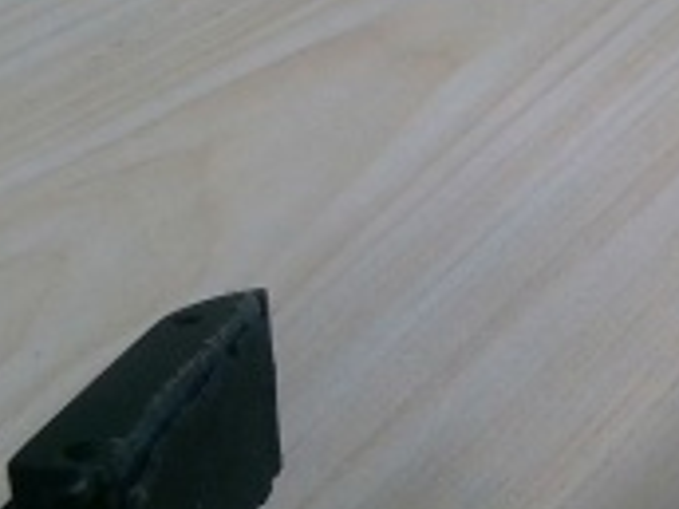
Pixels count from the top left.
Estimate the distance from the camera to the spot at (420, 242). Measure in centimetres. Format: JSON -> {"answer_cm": 15.5}
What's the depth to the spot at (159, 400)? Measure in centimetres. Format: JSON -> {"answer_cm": 7.3}
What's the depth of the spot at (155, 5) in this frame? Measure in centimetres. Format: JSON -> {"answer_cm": 19.1}
